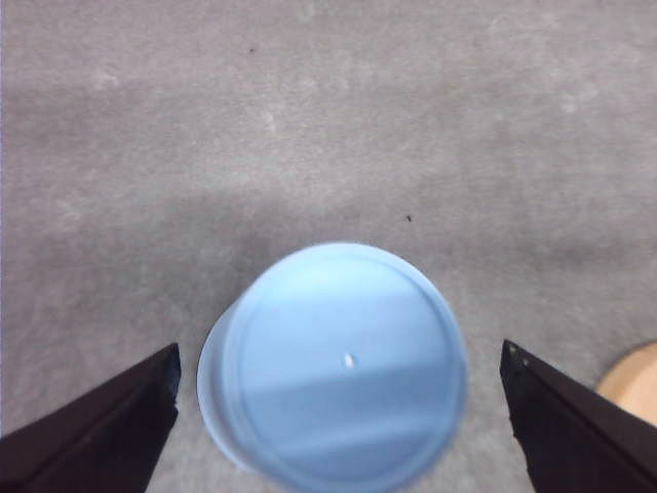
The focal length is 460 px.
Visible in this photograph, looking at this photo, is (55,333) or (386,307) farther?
(55,333)

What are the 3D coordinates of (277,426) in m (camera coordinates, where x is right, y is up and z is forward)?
(-0.013, -0.038, 0.098)

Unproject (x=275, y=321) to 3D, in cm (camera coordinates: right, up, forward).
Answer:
(-1.5, -1.7, 10.5)

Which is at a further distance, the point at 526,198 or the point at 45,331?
the point at 526,198

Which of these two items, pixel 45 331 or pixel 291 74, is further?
pixel 291 74

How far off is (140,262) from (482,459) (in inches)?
7.03

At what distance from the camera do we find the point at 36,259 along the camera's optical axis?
0.665 ft

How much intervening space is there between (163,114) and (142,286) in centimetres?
8.7

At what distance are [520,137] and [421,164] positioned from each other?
65mm

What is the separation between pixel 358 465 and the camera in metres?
0.099

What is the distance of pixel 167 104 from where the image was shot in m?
0.235

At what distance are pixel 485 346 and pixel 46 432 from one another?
0.628 ft

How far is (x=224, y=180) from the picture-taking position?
0.751 feet

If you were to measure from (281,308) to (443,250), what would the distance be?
15.0 cm

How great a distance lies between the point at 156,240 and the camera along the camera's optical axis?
0.215 m

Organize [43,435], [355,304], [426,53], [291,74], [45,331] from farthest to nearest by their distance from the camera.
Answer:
[426,53], [291,74], [45,331], [355,304], [43,435]

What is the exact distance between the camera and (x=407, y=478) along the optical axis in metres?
0.100

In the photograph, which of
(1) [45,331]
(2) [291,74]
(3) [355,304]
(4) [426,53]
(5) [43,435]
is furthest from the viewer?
(4) [426,53]

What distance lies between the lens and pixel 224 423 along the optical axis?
0.099 metres

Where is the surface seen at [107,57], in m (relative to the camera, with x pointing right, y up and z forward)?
(-0.118, 0.095, 0.237)

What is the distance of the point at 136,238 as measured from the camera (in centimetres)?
21.3

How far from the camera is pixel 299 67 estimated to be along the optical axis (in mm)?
256

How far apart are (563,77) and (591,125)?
3.5 cm
